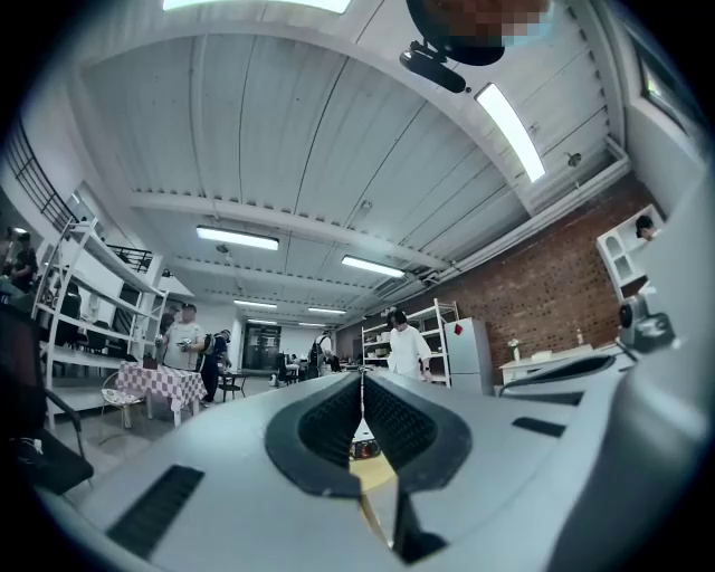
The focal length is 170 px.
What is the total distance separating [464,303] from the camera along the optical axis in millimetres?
2843

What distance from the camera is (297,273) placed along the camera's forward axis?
3.560 m

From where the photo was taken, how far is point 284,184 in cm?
164.0

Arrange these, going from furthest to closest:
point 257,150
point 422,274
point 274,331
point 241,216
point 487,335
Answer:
point 274,331, point 422,274, point 487,335, point 241,216, point 257,150

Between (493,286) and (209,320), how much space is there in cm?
703.7

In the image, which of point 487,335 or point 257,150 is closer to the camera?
point 257,150

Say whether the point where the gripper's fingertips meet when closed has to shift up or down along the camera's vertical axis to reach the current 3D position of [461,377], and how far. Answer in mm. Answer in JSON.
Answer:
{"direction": "down", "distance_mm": 1273}

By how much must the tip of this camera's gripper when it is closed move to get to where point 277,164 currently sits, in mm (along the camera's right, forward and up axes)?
(-850, 1299, 1317)

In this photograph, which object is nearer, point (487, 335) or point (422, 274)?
point (487, 335)

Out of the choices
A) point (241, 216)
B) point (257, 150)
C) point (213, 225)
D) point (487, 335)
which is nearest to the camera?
point (257, 150)

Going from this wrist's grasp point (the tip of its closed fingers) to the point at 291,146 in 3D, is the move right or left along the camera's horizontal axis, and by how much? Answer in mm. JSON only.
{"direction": "left", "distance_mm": 658}

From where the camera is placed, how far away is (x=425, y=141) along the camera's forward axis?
49.09 inches

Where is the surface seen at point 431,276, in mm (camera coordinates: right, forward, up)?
(1415, 3151, 213)

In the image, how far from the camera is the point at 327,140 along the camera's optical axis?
49.10 inches

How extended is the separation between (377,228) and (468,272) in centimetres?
193.0

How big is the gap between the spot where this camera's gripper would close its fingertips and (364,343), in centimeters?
490.7

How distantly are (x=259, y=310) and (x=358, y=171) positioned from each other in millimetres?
4770

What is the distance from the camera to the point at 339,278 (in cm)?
388.4

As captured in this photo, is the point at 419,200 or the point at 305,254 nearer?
the point at 419,200

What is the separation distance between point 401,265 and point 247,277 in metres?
3.291

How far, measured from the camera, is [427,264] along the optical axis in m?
3.029

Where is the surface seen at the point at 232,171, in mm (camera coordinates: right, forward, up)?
(-1373, 1357, 1260)

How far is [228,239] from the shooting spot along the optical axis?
1.851 meters

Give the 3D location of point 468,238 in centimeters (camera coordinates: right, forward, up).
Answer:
(189.9, 258.1, 85.3)

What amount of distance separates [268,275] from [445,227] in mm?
3534

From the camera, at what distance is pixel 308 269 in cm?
344.5

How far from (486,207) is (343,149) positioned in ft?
6.424
